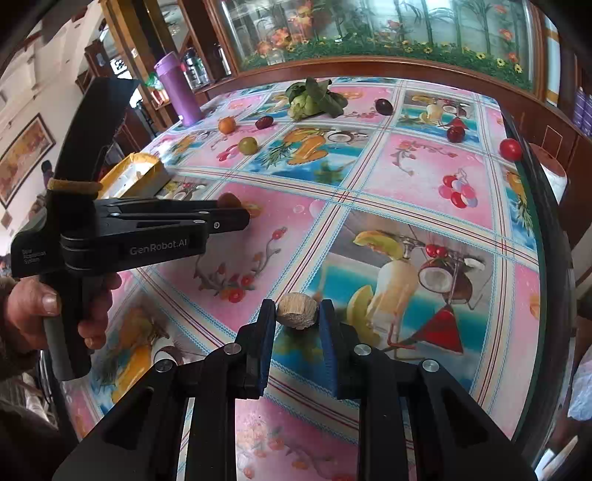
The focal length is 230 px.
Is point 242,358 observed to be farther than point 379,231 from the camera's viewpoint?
No

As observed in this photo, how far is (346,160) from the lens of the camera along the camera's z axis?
222mm

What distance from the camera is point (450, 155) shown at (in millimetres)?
193

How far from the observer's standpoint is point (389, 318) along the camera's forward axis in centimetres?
12.0

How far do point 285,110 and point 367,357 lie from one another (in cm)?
41.4

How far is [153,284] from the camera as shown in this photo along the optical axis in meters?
0.182

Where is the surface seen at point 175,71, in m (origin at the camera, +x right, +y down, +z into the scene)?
(-0.292, -0.434, 0.378)

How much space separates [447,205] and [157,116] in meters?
2.633

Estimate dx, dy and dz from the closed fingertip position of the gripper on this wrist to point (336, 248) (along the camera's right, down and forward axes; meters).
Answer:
(0.029, -0.036, 0.030)

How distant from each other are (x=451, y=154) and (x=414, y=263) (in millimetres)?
162

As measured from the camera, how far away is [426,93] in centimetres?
26.4

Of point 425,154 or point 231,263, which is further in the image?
point 425,154

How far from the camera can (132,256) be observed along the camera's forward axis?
8.8 centimetres

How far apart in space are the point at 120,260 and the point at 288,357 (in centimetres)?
10.4

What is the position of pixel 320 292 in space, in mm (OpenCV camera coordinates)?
(17, 29, 142)

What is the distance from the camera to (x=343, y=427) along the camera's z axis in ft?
0.293

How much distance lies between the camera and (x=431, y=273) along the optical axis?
0.421 feet

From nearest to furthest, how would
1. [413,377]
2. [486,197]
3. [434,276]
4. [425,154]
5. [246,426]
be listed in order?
[413,377] < [246,426] < [434,276] < [486,197] < [425,154]

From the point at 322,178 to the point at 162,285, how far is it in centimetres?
18.0

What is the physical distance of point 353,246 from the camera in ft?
0.514

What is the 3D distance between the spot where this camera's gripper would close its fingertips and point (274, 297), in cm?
2.4

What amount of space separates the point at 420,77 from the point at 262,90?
80.5cm

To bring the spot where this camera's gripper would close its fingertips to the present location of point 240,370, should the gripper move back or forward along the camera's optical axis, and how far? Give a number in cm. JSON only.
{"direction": "back", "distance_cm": 5.7}

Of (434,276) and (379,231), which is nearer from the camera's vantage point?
(434,276)

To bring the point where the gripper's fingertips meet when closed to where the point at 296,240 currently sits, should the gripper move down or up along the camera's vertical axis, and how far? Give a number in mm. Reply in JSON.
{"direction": "up", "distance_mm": 42}

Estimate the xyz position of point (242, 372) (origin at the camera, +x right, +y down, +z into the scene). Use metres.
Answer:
(-0.019, 0.045, 0.072)

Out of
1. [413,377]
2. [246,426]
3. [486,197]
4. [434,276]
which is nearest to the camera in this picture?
[413,377]
